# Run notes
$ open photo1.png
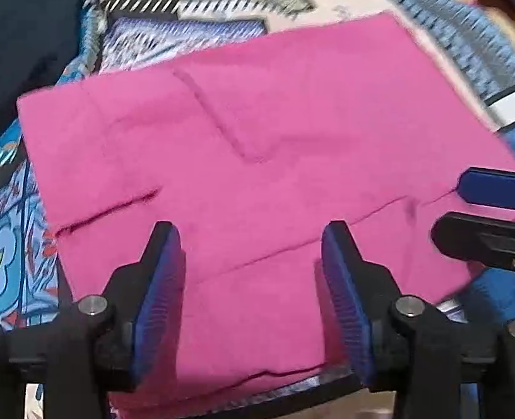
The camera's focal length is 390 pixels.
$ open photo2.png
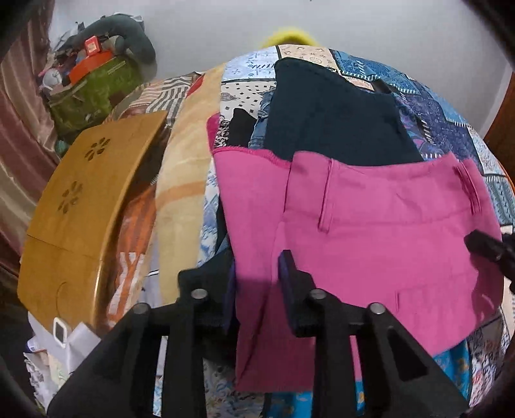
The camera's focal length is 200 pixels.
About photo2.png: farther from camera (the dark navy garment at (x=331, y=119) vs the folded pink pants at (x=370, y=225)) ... The dark navy garment
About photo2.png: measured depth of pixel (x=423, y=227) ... 12.3 cm
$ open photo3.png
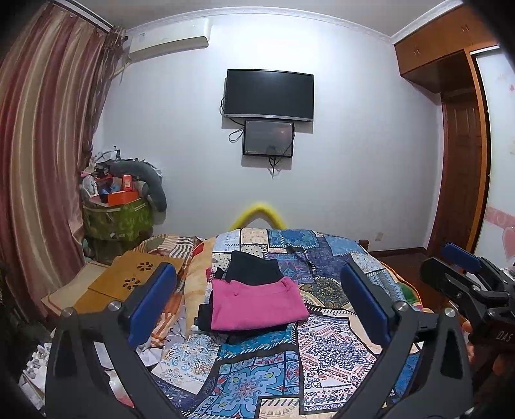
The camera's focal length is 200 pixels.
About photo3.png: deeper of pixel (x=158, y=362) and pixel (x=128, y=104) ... Pixel (x=128, y=104)
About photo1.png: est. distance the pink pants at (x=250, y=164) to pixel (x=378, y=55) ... 17.8 cm
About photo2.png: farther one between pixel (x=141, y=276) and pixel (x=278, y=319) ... Pixel (x=141, y=276)
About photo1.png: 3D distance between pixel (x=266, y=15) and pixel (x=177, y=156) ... 24.3 cm
